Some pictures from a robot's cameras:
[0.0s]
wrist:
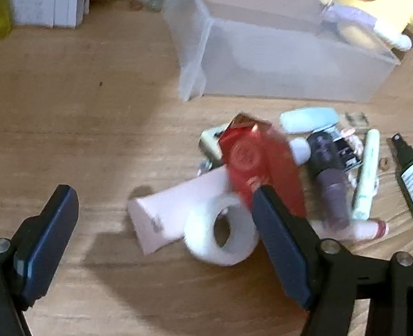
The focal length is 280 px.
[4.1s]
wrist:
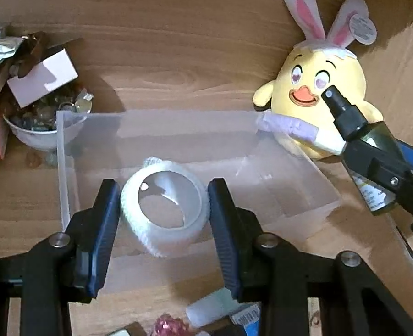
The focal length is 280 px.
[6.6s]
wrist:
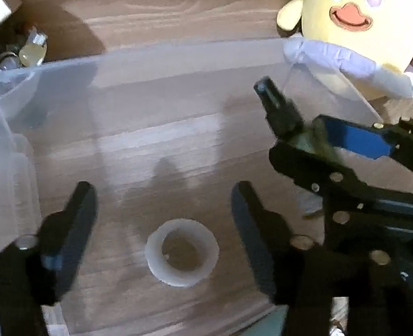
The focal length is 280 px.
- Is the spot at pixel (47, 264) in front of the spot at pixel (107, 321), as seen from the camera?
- yes
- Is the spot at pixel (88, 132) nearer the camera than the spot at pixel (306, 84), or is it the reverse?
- the spot at pixel (88, 132)
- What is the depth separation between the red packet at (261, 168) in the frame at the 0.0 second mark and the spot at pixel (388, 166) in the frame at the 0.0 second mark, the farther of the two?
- 11.6cm
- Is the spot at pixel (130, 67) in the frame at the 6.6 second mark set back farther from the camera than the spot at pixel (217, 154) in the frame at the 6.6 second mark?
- no
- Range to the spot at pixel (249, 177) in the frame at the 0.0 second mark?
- 15.0cm
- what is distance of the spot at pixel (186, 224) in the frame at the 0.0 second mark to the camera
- 14.7cm
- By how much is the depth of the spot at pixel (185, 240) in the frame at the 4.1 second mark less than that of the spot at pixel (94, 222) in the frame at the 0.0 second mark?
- 4.6cm
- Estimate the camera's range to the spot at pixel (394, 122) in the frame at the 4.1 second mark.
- 37.4cm
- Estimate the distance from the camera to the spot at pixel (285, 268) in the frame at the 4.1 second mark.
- 7.3cm
